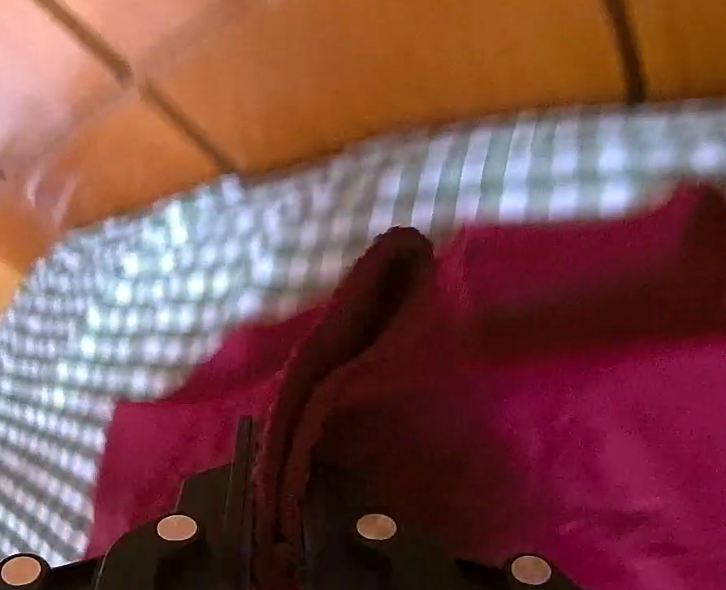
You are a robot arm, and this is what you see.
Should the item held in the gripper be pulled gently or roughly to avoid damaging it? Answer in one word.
Gently
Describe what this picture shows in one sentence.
A black gripper pinches a fold of dark red fabric that lies on a green-and-white checked cloth, with orange-brown tiles behind it.
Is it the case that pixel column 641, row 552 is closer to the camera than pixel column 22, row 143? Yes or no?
yes
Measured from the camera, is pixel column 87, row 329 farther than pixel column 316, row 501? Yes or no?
yes
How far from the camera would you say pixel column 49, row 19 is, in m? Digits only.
0.325
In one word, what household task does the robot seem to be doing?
Folding
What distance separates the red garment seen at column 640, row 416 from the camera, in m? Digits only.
0.170
